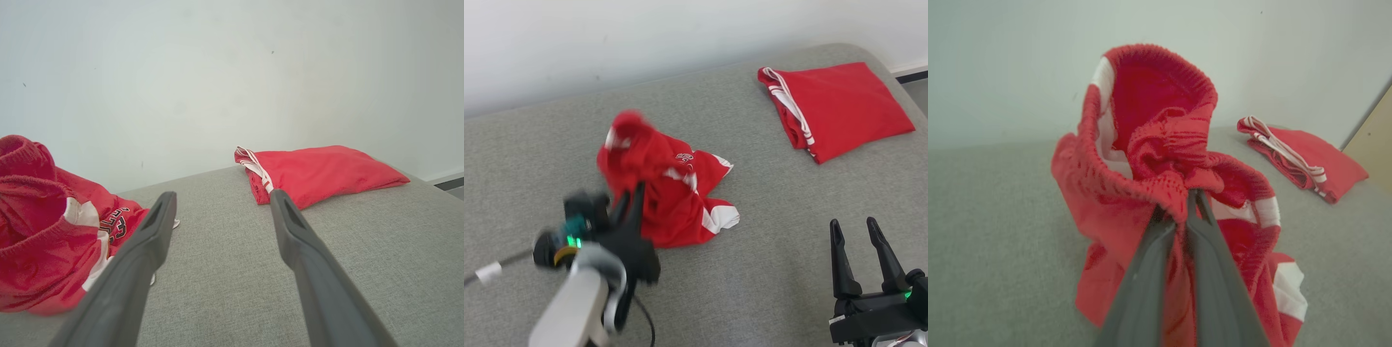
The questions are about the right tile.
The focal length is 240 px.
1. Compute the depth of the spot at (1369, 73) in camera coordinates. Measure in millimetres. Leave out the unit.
796
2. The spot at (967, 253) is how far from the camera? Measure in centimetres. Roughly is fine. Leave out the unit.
16
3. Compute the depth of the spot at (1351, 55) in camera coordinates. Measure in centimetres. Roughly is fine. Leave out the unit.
70
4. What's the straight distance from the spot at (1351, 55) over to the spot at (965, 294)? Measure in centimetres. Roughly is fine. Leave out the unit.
102
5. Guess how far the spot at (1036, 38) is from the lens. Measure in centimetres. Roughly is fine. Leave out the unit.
37
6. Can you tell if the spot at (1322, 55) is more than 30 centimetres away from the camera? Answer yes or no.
yes
